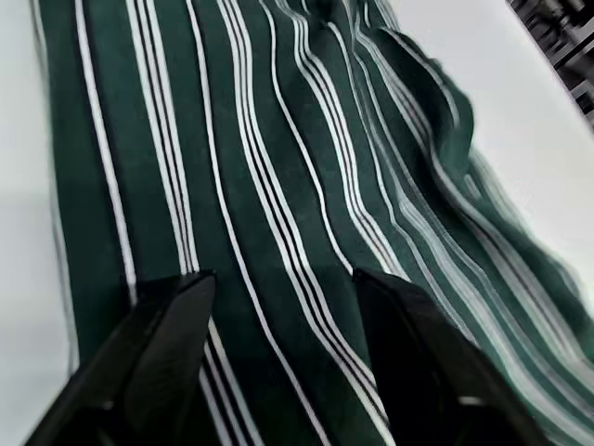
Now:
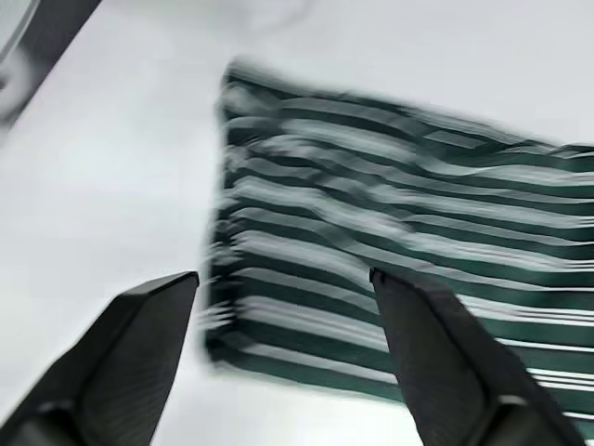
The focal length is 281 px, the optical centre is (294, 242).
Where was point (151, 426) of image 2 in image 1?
on the gripper
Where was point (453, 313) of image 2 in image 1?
on the gripper
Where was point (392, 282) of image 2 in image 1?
on the gripper
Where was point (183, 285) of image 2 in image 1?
on the gripper
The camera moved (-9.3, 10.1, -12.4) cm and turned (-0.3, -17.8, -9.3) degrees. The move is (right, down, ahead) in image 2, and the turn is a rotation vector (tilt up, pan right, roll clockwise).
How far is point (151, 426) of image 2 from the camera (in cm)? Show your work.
Same point in image 1: it moves with the camera, so can't triangulate
Depth ~ 7.1 cm
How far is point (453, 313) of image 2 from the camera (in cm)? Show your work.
Same point in image 1: it moves with the camera, so can't triangulate
Depth ~ 6.4 cm
